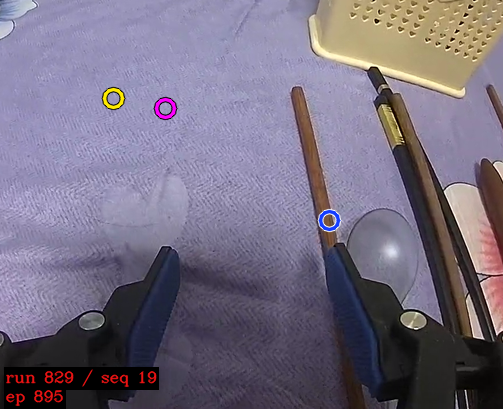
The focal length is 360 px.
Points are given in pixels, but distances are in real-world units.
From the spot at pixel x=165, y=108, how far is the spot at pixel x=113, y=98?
2.9 centimeters.

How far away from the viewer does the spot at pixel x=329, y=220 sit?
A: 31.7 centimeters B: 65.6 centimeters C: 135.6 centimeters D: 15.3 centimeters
D

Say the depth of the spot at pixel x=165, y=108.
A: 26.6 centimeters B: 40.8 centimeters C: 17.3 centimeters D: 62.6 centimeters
C

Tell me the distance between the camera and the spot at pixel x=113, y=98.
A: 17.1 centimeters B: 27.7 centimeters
A

